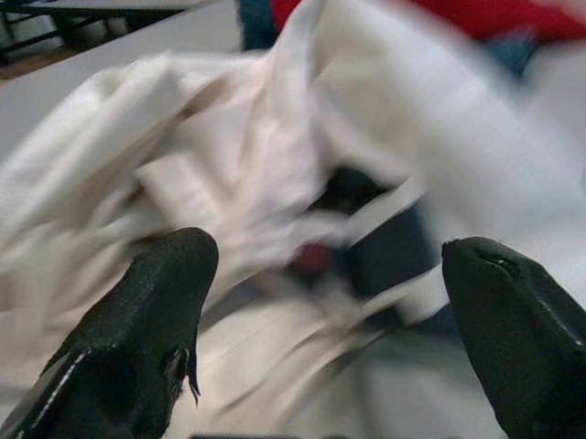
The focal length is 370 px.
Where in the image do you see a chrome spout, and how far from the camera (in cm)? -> I can't find the chrome spout in this picture.
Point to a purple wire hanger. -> I don't see a purple wire hanger.
Find a white garment. Give the pixel, then the depth in cm. -> (275, 175), 13.5cm
